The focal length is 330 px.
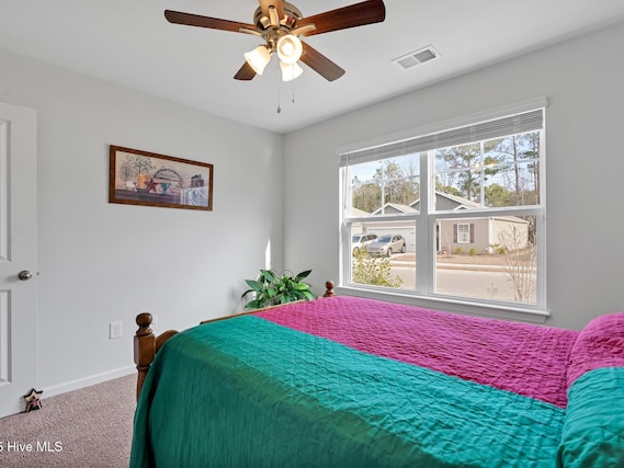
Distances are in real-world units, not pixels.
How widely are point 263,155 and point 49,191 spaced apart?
2064mm

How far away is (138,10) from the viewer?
186 centimetres

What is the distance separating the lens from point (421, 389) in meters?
0.94

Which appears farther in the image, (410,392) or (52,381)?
(52,381)

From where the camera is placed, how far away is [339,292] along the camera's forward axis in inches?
136

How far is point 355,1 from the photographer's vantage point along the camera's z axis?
5.87 feet

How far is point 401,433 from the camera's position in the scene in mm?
739

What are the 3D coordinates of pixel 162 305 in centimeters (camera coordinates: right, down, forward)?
(-136, 65, 303)

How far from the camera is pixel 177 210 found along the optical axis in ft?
10.3

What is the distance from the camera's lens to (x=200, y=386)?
118 cm

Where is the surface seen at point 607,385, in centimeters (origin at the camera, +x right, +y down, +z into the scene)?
(67, 34, 75)

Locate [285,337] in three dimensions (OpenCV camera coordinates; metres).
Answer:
(-0.11, 0.44, 1.41)

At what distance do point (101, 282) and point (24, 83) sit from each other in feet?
5.01

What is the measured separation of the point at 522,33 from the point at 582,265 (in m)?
1.50

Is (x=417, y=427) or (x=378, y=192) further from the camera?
(x=378, y=192)

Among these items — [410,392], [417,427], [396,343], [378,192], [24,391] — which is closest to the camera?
[417,427]

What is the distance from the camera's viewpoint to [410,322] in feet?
5.44

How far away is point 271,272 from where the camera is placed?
12.2 feet

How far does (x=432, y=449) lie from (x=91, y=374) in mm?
2873

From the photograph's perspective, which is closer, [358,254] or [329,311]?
[329,311]

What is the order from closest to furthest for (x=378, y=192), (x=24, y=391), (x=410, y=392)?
1. (x=410, y=392)
2. (x=24, y=391)
3. (x=378, y=192)

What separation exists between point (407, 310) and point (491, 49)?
183cm

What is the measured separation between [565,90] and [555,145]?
0.35 meters
